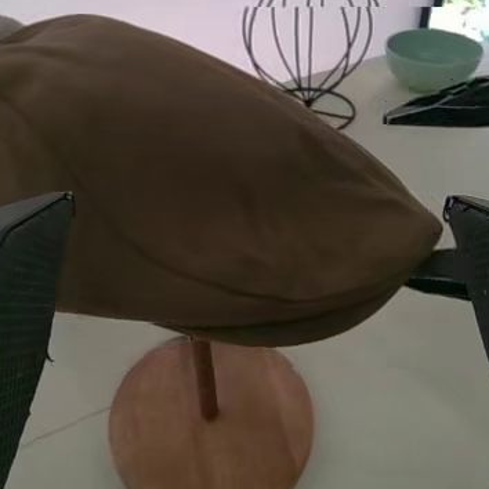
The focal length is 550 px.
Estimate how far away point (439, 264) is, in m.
0.21
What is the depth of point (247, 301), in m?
0.17
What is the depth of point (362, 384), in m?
0.40
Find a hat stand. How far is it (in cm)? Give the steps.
Pixel: (210, 424)
Edge pixels: (109, 419), (314, 419)
Size in the image = 314 - 109 = 205 px
Real size ≈ 13.9 cm
Depth = focal length × real size / size in the image = 550 × 13.9 / 205 = 37.3 cm
